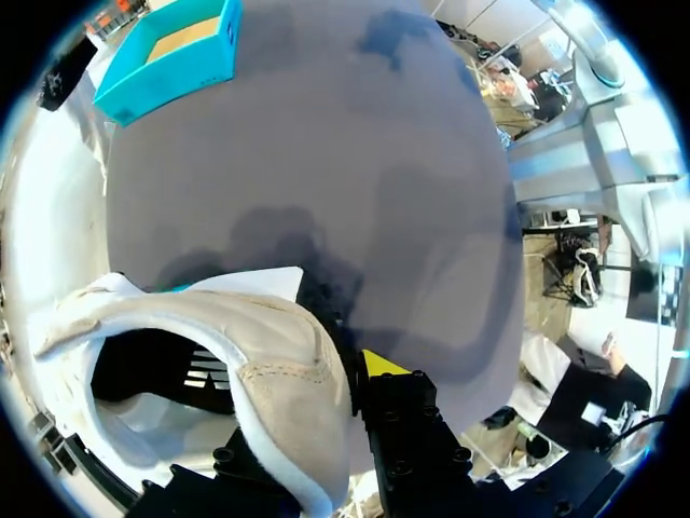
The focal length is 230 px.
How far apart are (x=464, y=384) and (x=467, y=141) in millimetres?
592

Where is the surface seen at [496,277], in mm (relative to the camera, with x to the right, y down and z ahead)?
(364, 32, 454)

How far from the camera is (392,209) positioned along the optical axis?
39.2 centimetres

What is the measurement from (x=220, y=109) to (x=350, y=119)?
258mm

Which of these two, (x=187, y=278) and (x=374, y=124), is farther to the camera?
(x=374, y=124)

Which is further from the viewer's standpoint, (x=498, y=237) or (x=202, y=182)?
(x=498, y=237)

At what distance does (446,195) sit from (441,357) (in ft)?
1.124

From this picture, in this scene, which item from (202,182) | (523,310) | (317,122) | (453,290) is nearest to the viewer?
(202,182)

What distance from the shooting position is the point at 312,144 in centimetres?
35.8

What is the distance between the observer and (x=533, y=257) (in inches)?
58.09

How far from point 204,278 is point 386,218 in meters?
0.334

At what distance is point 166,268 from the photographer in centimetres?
32.0

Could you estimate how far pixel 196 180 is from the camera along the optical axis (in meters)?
0.322

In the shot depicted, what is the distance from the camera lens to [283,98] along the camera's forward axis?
1.115 feet

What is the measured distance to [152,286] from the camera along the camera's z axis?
31.4 centimetres

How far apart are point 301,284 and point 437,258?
0.358 meters

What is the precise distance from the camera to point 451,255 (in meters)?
0.422

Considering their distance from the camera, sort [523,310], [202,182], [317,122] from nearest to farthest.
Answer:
[202,182] < [317,122] < [523,310]

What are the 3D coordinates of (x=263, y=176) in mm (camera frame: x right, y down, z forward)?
(-134, -148, 347)

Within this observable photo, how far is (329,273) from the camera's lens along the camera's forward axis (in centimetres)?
37.8

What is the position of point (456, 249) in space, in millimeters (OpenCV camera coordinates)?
(230, -30, 424)

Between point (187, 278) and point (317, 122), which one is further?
point (317, 122)

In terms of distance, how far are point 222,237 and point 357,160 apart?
10.55 inches
